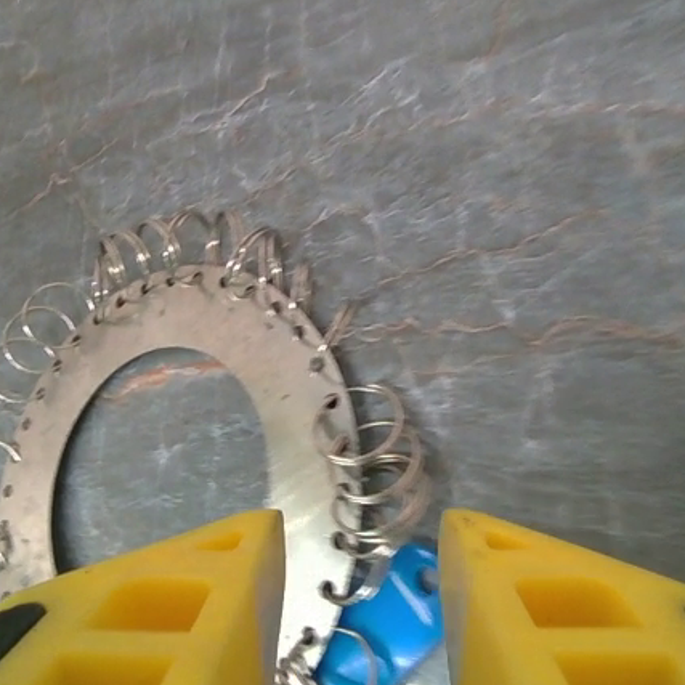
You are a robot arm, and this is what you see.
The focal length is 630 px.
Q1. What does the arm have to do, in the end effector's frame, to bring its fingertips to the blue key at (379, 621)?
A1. right: 4 millimetres, down: 57 millimetres, forward: 29 millimetres

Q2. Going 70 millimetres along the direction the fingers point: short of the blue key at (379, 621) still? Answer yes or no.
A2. no

